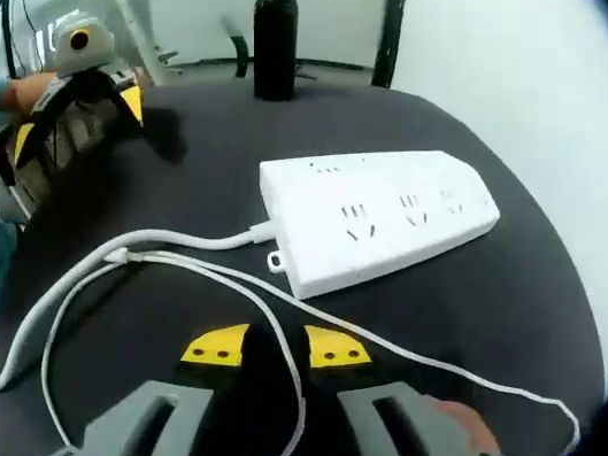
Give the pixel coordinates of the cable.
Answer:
(282, 340)

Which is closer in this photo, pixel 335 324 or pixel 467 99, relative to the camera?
pixel 335 324

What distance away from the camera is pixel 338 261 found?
0.408 feet

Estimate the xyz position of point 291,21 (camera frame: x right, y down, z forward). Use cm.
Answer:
(-0.9, -28.9, 25.0)

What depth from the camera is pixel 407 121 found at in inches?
13.90

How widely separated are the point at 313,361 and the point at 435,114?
52.2cm

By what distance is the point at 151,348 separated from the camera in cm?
10.1

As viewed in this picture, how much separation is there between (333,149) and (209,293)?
193 millimetres

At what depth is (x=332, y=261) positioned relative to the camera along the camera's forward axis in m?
0.124

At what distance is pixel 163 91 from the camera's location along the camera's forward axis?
1.204ft

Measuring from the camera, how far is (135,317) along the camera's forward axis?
11.0 cm

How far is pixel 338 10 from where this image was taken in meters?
0.500

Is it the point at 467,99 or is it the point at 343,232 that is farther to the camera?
the point at 467,99

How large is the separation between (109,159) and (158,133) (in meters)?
0.070

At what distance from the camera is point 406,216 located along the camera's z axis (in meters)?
0.148

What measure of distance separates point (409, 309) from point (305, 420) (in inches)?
3.57

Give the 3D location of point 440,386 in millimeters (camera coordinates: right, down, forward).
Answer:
(83, 94, 104)
